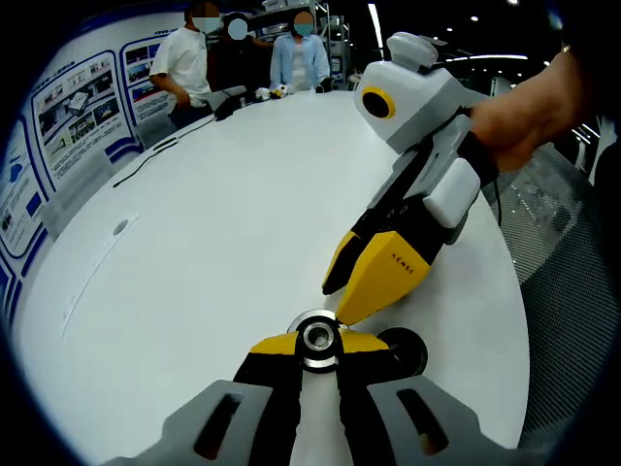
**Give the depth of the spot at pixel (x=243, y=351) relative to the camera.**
Around 132 millimetres.

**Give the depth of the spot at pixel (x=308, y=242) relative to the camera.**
Around 207 millimetres.

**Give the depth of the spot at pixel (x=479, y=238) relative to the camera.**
Around 193 millimetres.

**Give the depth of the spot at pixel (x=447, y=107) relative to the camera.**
Around 85 millimetres.

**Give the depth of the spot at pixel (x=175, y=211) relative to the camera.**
Around 267 millimetres.

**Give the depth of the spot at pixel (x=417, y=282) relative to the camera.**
Around 84 millimetres.

